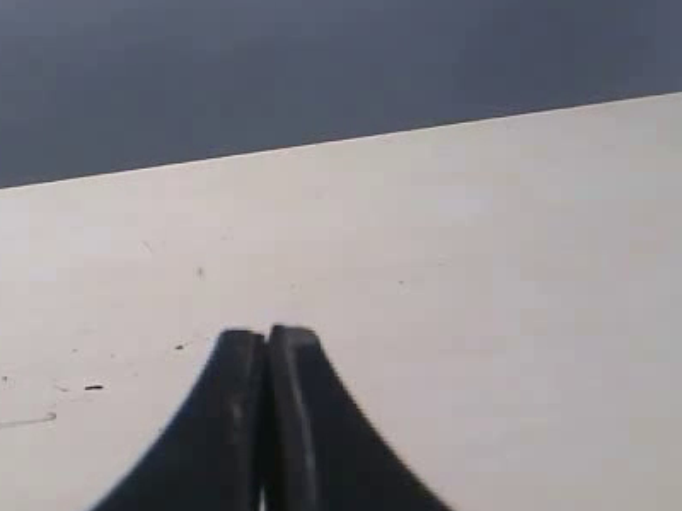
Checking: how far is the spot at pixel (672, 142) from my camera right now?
Approx. 63 centimeters
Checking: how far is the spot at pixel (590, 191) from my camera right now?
Approx. 58 centimeters
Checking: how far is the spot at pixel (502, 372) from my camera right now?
Approx. 44 centimeters
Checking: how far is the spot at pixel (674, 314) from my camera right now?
Approx. 46 centimeters
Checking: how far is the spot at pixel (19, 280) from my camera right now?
Approx. 56 centimeters
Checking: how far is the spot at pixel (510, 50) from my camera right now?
Approx. 88 centimeters
